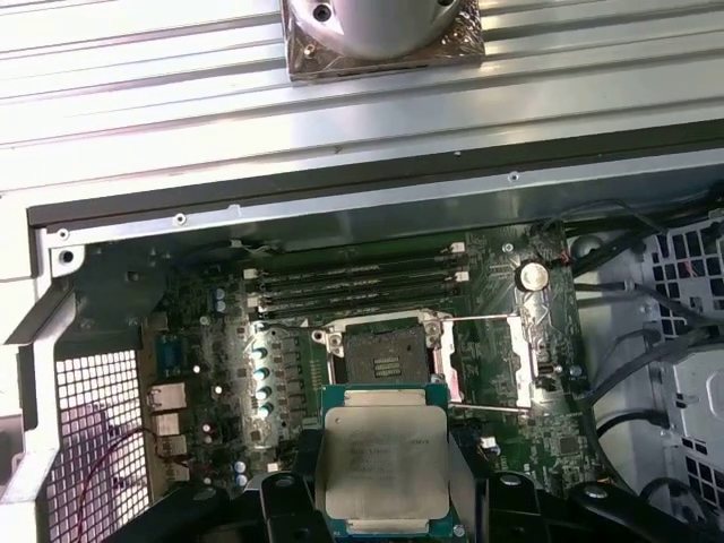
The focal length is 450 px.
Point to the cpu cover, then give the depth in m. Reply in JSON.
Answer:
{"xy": [489, 362], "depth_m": 0.324}

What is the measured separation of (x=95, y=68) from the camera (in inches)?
14.72

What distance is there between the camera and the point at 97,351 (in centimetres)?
25.4

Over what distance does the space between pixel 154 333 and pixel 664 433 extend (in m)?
0.379

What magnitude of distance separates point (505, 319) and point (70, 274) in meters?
0.268

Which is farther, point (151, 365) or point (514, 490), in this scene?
point (151, 365)

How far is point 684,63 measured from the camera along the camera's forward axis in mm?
356

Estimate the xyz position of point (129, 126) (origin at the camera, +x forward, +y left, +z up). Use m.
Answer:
(0.369, 0.191, 0.125)

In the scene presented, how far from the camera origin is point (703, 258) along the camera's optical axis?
281mm

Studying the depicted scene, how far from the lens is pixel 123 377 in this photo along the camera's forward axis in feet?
0.906

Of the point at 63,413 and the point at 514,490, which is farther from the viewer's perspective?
the point at 63,413

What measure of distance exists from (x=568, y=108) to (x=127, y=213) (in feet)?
1.096

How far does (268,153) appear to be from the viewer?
36.4 cm

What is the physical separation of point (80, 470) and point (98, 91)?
30.3 centimetres

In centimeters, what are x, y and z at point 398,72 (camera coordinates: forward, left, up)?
(36.5, -3.2, 16.6)

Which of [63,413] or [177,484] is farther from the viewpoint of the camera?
[177,484]

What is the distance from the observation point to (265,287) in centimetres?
32.4

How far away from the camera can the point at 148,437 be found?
293 millimetres
